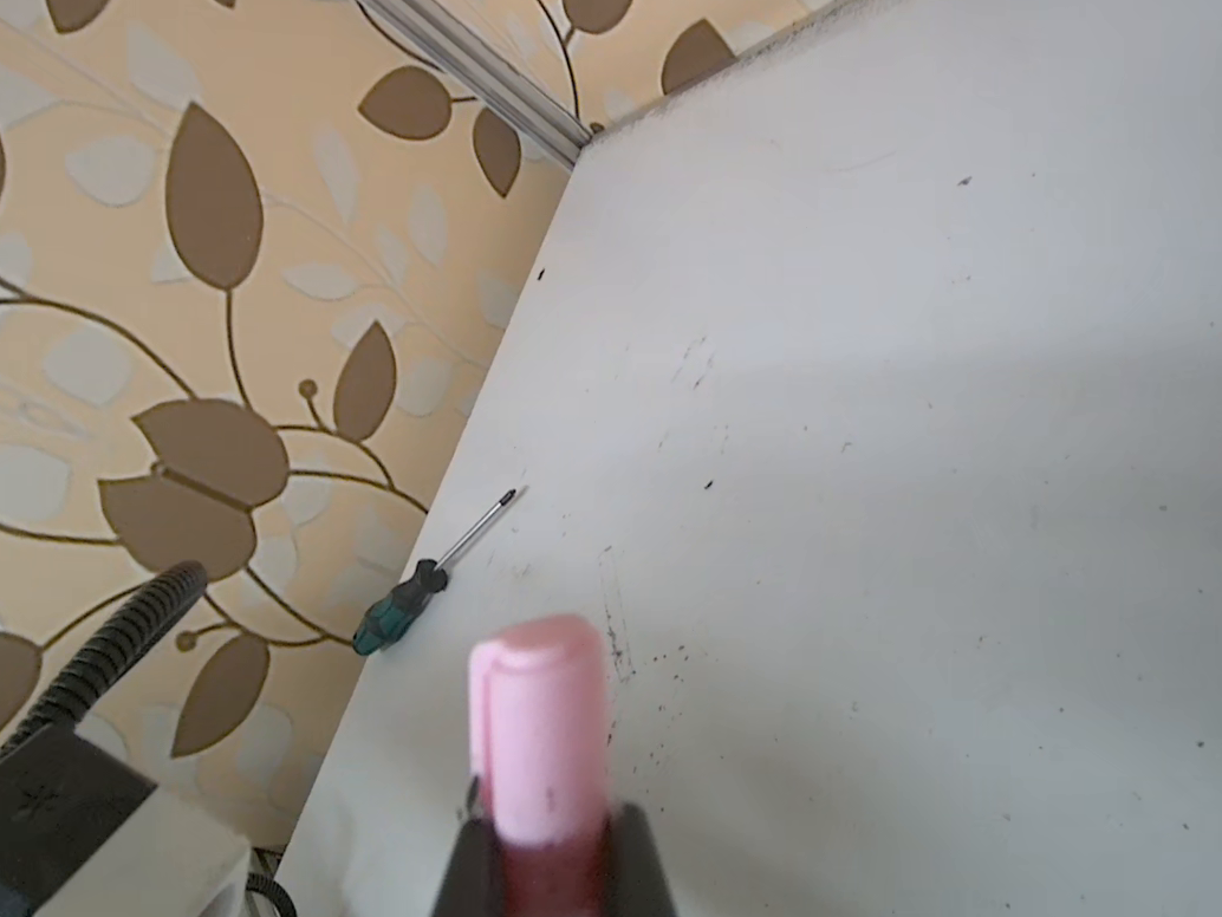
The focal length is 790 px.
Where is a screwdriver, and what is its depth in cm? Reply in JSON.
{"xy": [396, 611], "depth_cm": 64.1}
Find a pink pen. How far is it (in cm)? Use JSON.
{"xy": [538, 670], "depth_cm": 8.1}
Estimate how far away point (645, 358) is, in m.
0.545
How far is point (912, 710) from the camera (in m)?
0.291
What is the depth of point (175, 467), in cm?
69.2
